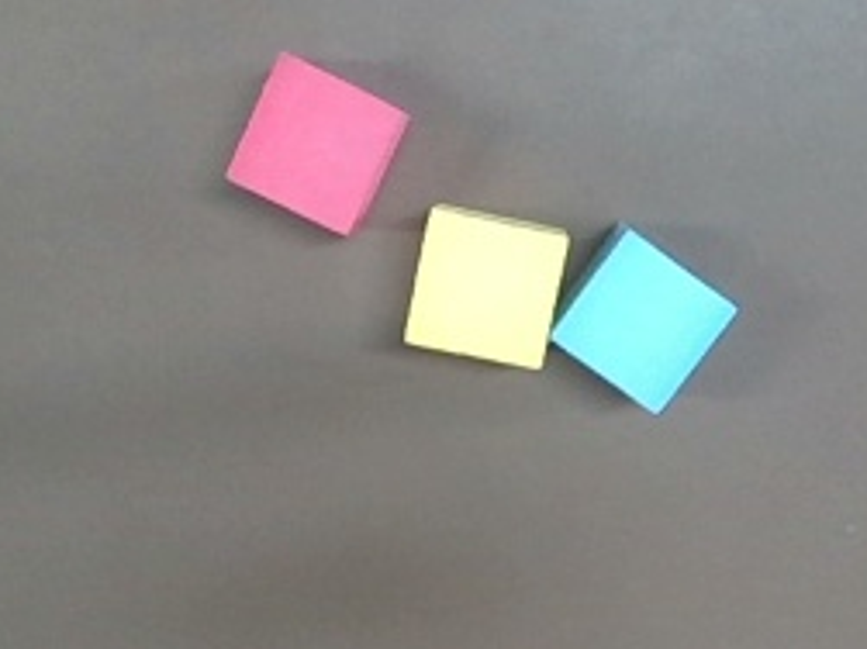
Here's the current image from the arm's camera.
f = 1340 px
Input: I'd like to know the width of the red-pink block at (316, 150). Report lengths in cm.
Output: Roughly 6.0 centimeters.
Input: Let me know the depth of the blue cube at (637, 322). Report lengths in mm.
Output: Roughly 590 millimeters.
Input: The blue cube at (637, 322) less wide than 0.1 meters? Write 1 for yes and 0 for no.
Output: 1
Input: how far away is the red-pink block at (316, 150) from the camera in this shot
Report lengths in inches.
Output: Roughly 22.7 inches.
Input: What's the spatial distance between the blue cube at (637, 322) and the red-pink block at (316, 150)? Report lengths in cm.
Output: Roughly 15.8 centimeters.
